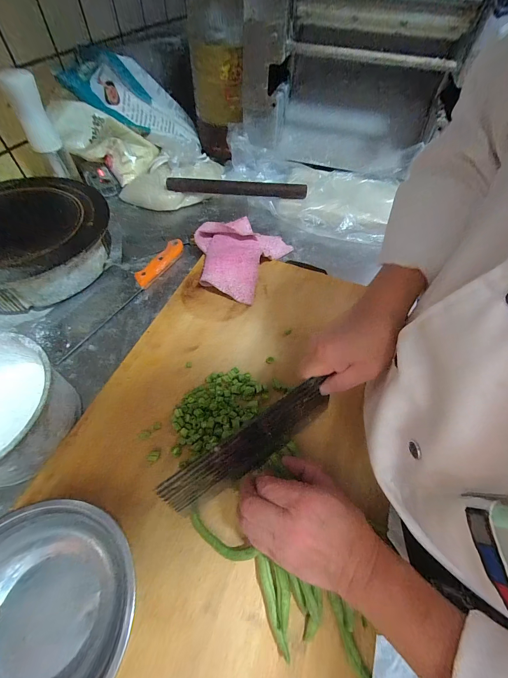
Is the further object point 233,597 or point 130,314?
point 130,314

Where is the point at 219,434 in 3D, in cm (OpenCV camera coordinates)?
(-4.0, 11.0, 32.8)

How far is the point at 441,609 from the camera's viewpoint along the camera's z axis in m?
0.201

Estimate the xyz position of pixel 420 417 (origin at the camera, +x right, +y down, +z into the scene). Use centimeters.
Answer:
(12.7, 6.0, 21.7)

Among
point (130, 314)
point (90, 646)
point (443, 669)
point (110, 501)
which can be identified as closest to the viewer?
point (443, 669)

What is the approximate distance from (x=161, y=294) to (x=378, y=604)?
0.464 meters

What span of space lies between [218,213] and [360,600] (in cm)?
64.6

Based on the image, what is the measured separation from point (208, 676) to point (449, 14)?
3.020 ft

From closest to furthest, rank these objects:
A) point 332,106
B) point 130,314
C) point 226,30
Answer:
point 130,314 → point 226,30 → point 332,106

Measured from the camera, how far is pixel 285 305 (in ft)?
1.530

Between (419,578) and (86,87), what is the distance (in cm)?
89.3

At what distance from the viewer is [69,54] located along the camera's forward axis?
0.548 metres

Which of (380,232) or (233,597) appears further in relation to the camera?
(380,232)

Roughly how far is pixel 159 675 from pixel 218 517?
11.7cm

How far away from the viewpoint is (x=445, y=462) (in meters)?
0.196

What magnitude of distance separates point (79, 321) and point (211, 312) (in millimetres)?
205

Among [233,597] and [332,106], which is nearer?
[233,597]

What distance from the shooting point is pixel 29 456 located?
11.60 inches

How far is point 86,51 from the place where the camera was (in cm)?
55.2

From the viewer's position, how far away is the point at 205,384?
0.374m

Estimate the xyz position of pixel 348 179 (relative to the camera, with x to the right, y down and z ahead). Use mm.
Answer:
(219, -370, 663)

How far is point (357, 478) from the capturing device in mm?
322

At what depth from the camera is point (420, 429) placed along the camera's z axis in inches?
8.59
